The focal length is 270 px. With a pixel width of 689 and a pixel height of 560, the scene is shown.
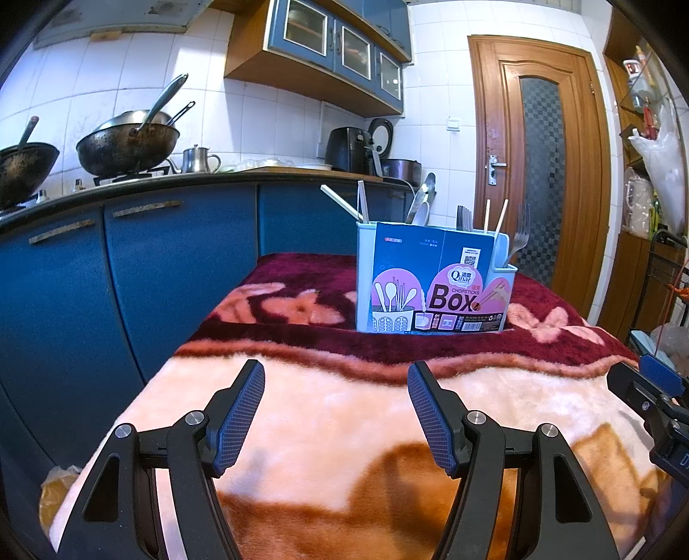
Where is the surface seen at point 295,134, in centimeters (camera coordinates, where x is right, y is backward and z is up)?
(-22.5, -120.2, 84.1)

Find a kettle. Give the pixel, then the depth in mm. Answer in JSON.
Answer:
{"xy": [196, 160], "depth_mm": 781}

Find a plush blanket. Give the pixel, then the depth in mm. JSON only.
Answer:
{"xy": [345, 422], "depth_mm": 162}

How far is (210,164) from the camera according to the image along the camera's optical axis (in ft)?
2.802

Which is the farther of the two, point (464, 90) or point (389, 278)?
point (464, 90)

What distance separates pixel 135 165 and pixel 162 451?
0.725 metres

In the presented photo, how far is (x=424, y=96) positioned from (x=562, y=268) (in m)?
1.348

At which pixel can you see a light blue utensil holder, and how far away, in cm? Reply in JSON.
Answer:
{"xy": [435, 280], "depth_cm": 24.8}

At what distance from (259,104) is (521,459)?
4.599 feet

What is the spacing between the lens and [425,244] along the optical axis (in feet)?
0.772

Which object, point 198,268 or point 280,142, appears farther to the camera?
point 280,142

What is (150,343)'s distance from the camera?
474 millimetres

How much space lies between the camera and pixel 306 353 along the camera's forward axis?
0.765 feet

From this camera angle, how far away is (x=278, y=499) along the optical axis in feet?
0.348

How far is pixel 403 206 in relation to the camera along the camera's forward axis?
4.098 ft

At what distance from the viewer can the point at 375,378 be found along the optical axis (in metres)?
0.203

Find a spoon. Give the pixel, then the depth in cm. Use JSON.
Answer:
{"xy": [420, 207], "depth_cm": 27.7}

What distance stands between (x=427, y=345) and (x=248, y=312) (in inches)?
8.65

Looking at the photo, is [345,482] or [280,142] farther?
[280,142]

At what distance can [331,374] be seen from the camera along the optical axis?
20.7 centimetres

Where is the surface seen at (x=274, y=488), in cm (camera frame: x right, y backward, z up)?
(-3.4, -11.3, -10.4)
